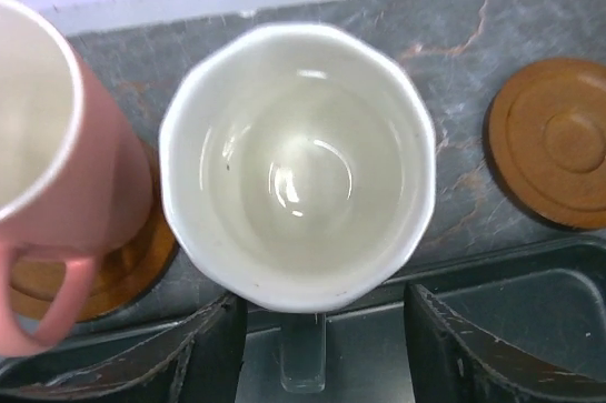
Q1. If the camera were level and pointing due north, would the pink mug at 23,140 be toward the east or west?
A1. west

Q2. If the photo were rotated 180 degrees, would the pink mug at 23,140 be to the left or right of the white mug at 296,168?
A2. right

Q3. If the camera swivels sideways, in which direction, right or left, is the wooden coaster at 123,273 lost before it is ever centred?
A3. right

Q4. Which of the image's two halves, left or right, should you print if you want the part of the wooden coaster at 123,273 out of the print?
A4. right

